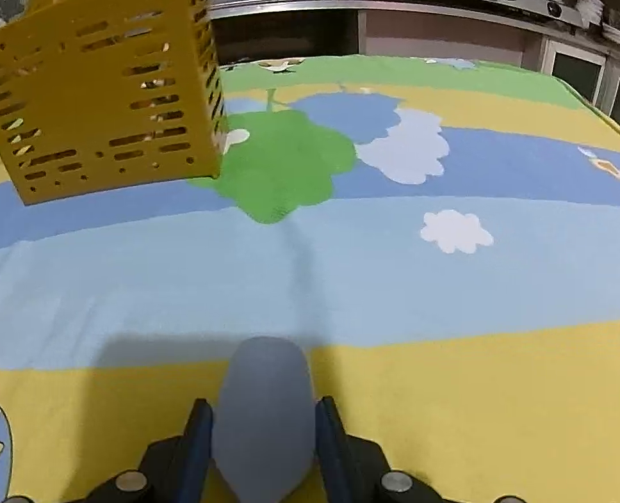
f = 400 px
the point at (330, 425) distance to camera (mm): 97
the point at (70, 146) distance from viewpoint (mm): 209
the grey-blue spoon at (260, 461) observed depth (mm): 101
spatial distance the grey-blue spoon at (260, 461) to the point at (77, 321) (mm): 111
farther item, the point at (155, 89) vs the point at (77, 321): point at (155, 89)
